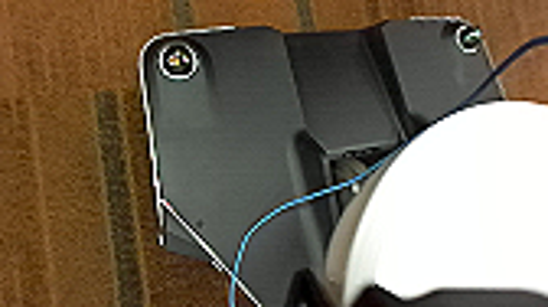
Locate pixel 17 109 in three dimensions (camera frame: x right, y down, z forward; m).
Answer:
(-0.542, -0.094, 0.625)

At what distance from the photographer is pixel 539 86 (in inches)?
41.38

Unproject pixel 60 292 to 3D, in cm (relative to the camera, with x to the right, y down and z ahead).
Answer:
(-44.3, 28.8, 61.2)

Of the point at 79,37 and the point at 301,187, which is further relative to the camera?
the point at 79,37

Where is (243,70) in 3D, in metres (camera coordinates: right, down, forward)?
(-0.048, -0.129, 0.456)

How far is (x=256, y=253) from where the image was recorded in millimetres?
394

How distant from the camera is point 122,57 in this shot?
68.2 cm

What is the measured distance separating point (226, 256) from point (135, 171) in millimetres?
384

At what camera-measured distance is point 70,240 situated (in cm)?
62.6

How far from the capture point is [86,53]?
0.67m

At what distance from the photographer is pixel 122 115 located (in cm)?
67.0

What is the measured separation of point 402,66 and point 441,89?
0.281 ft

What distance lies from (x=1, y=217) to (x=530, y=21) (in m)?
1.64

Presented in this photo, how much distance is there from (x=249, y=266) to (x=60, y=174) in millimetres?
502

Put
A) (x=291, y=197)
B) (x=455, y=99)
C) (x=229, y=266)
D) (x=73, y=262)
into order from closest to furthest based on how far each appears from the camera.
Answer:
(x=229, y=266)
(x=291, y=197)
(x=455, y=99)
(x=73, y=262)

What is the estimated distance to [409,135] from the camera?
20.29 inches

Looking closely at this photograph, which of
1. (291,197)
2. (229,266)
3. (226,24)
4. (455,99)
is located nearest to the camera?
(229,266)

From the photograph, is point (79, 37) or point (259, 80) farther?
point (79, 37)

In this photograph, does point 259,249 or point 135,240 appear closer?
point 259,249

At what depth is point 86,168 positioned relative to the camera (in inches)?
25.38

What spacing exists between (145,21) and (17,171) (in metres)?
0.43

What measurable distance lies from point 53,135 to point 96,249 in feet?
0.86

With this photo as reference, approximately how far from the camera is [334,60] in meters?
0.54
